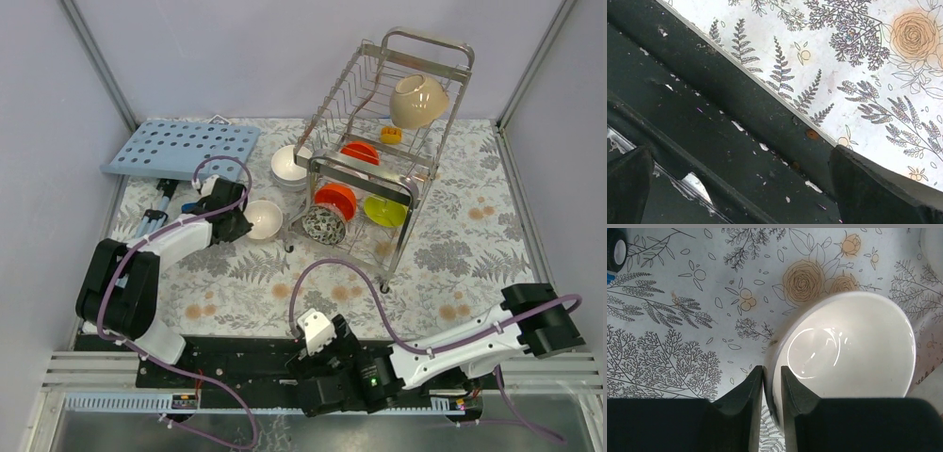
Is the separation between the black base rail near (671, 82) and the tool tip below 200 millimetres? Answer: Yes.
